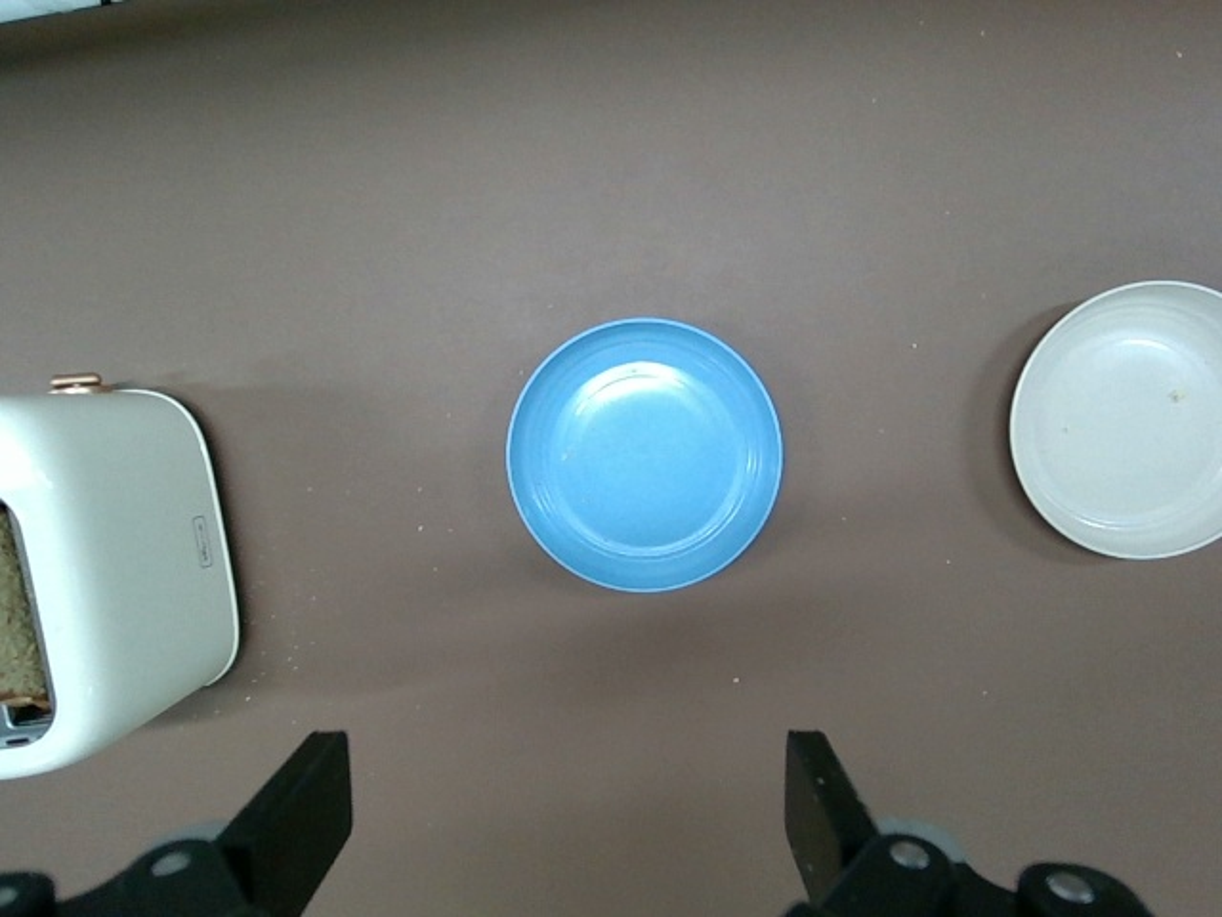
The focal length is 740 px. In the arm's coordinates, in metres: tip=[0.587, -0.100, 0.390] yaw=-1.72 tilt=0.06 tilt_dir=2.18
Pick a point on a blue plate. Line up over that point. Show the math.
Blue plate: at (642, 449)
Spot straight below the gripper: (626, 482)
Error right in the image: about 0.012 m
Error up in the image: about 0.024 m
Image right, in the arm's axes = (cos(yaw), sin(yaw)) = (cos(-1.72), sin(-1.72)) = (-0.149, -0.989)
Image up, in the arm's axes = (-sin(yaw), cos(yaw)) = (0.989, -0.149)
Move = error right * image right + error up * image up = 0.012 * (-0.149, -0.989) + 0.024 * (0.989, -0.149) = (0.022, -0.015) m
Goal = tip + move = (0.587, -0.100) + (0.022, -0.015) = (0.609, -0.115) m
Length of the move = sqrt(0.022^2 + (-0.015)^2) = 0.027 m
Lined up to begin with (within 0.02 m)? 0.027 >= 0.02, so no
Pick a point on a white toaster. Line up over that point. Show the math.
White toaster: at (107, 488)
Spot straight below the gripper: (626, 482)
Error right in the image: about -0.312 m
Error up in the image: about 0.018 m
Image right, in the arm's axes = (cos(yaw), sin(yaw)) = (cos(-1.72), sin(-1.72)) = (-0.149, -0.989)
Image up, in the arm's axes = (-sin(yaw), cos(yaw)) = (0.989, -0.149)
Move = error right * image right + error up * image up = -0.312 * (-0.149, -0.989) + 0.018 * (0.989, -0.149) = (0.064, 0.306) m
Goal = tip + move = (0.587, -0.100) + (0.064, 0.306) = (0.651, 0.206) m
Length of the move = sqrt(0.064^2 + 0.306^2) = 0.313 m
Lined up to begin with (within 0.02 m)? 0.313 >= 0.02, so no
